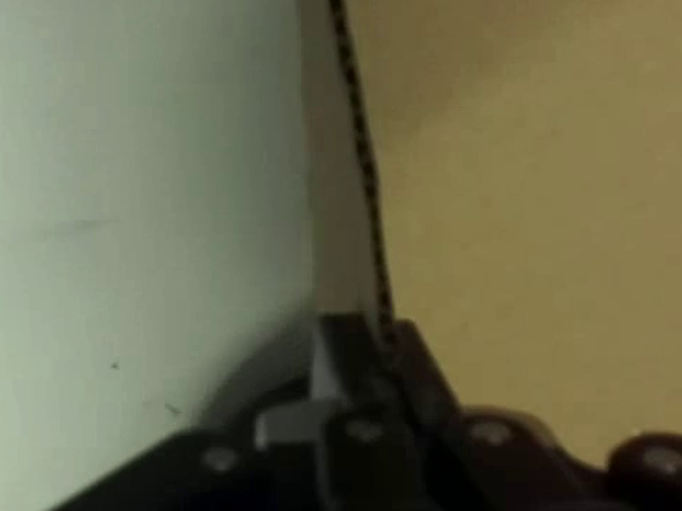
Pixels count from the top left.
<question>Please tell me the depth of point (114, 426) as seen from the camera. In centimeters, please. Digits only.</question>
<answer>34.9</answer>
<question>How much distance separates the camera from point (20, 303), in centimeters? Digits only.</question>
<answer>31.7</answer>
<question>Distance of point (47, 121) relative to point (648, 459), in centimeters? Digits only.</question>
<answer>21.7</answer>
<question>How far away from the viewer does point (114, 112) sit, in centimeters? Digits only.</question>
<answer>30.3</answer>
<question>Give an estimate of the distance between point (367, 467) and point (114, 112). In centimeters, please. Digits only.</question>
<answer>20.6</answer>
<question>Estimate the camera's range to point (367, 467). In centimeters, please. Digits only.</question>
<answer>12.1</answer>
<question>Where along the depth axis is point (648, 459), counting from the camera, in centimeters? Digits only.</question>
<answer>12.7</answer>
